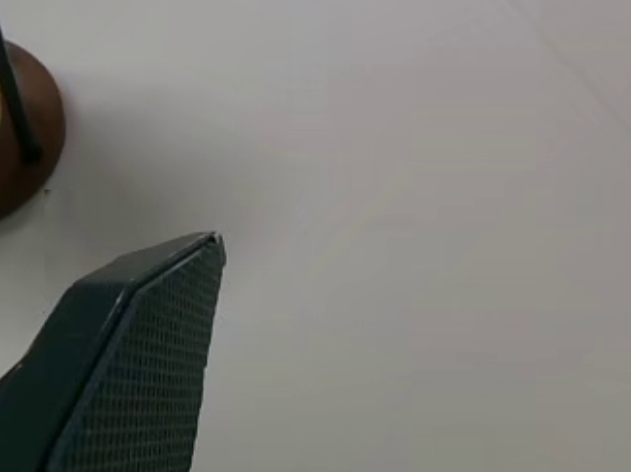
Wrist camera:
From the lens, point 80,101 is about 35 cm away.
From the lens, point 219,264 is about 11 cm away.
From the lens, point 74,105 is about 35 cm away.
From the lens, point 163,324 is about 9 cm away.
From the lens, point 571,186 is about 36 cm away.
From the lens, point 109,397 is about 7 cm away.
